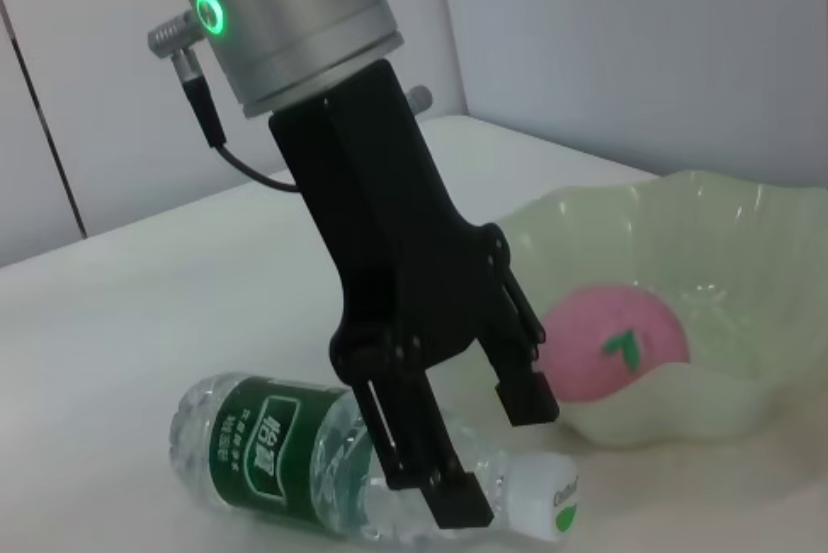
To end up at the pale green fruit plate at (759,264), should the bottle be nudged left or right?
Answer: right
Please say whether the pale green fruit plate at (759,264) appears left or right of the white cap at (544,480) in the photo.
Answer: right
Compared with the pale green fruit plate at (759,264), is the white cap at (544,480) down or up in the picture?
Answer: down
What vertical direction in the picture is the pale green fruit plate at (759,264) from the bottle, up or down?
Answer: up
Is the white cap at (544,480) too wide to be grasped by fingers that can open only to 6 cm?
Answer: No.
